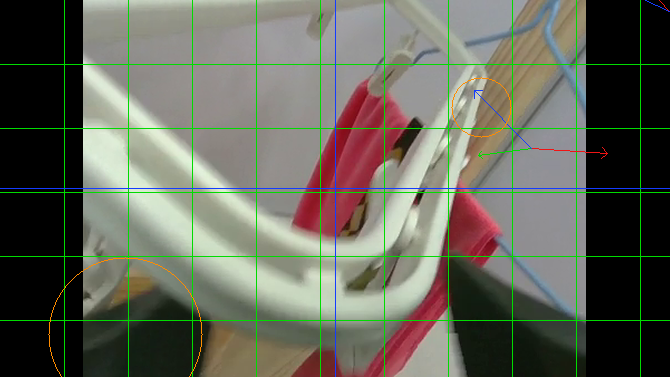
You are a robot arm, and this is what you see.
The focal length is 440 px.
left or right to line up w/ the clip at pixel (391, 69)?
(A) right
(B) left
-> A
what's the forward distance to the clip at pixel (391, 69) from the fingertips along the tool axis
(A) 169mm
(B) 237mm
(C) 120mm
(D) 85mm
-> B
